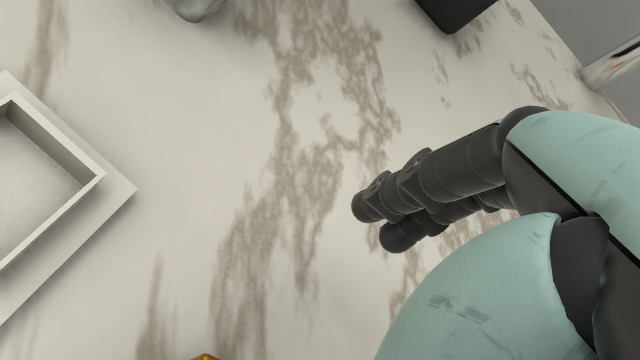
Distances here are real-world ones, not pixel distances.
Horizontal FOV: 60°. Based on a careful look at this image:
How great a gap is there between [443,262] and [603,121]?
0.125ft

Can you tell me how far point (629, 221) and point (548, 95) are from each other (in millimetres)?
461

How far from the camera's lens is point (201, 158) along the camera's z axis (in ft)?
0.73

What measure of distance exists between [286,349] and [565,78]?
1.460 feet

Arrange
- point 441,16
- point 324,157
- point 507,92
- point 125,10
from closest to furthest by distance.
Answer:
point 125,10, point 324,157, point 441,16, point 507,92

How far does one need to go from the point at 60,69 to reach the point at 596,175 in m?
0.18

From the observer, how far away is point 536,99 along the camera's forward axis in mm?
471

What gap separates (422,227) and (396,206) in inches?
0.92

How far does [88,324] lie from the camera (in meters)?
0.17

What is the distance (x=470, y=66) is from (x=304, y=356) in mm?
280

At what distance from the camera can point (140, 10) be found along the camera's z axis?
236mm

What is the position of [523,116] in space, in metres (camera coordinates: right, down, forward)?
(0.042, -0.013, 0.116)

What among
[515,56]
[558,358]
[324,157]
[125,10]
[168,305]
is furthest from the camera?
[515,56]

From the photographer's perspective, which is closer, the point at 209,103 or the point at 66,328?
the point at 66,328

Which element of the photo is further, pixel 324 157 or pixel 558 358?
pixel 324 157

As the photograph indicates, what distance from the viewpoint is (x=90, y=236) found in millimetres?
181

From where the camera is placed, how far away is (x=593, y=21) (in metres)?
0.75

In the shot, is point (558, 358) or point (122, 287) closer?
point (558, 358)

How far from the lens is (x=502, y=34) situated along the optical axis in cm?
48.6

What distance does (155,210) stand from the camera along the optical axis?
20.0 centimetres

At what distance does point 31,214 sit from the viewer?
167 mm

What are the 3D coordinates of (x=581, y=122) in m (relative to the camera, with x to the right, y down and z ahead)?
(0.045, -0.010, 0.096)

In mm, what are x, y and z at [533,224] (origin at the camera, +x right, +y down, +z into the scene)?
(30, 6, 78)
